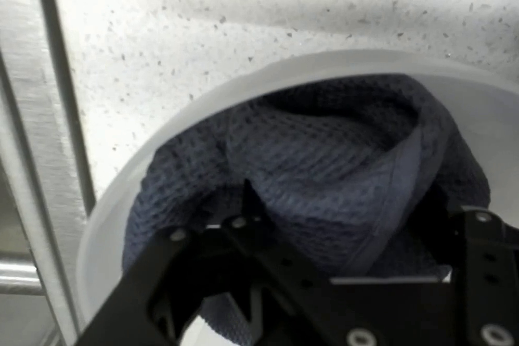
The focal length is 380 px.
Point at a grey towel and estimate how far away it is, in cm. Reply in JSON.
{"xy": [342, 144], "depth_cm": 12.4}
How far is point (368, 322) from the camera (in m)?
0.074
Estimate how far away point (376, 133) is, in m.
0.133
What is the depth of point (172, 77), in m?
0.187
